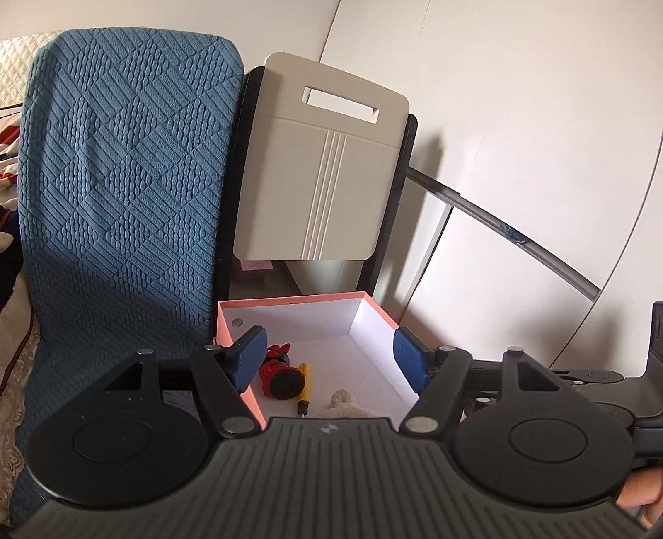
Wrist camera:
Give the depth of the red spiky toy near (279, 371) relative to the camera. Reply in plain English.
Around 46.2 centimeters.
how far between the red spiky toy near (279, 371) and the yellow screwdriver near (305, 386)
Reply in plain English.
The distance is about 7.3 centimeters.
is the yellow screwdriver near (305, 386) further away than 20 centimeters from cam
(Y/N)
Y
Given the spot at pixel (261, 201) and the spot at pixel (235, 77), return the one farther from the camera. Reply in plain English.
I think the spot at pixel (261, 201).
Between the spot at pixel (107, 276) and the spot at pixel (250, 112), what's the distance? Reply in plain English.
approx 34.9 centimeters
Which sits in front relative to the camera, the spot at pixel (216, 21) or the spot at pixel (250, 112)? Reply in plain English.
the spot at pixel (250, 112)
Quick one: depth of the spot at pixel (497, 410)? Reply in plain English.
I'd estimate 6.0 centimeters.
